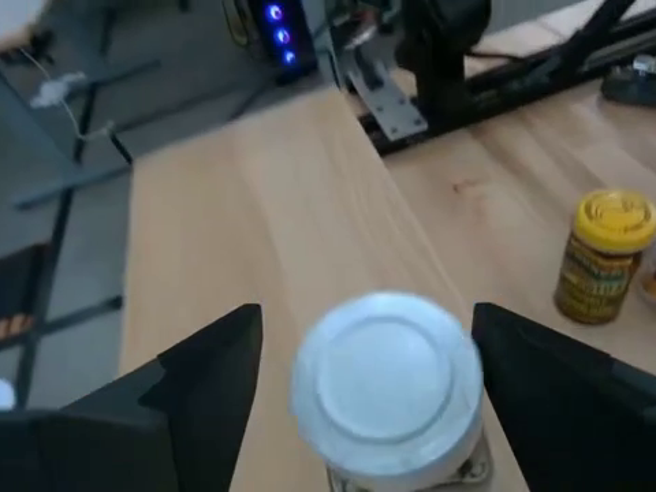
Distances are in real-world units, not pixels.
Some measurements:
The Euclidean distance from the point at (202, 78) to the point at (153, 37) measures 1.08 meters.
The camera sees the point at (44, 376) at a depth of 1.55 meters.
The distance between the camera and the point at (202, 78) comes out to 2.77 meters.
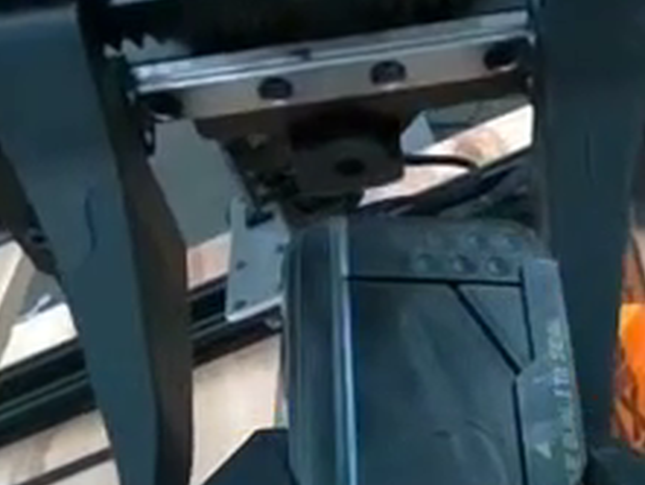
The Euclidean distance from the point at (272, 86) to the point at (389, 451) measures 0.10 meters.
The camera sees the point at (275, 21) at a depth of 0.17 meters.
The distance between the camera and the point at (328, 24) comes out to 0.17 meters.
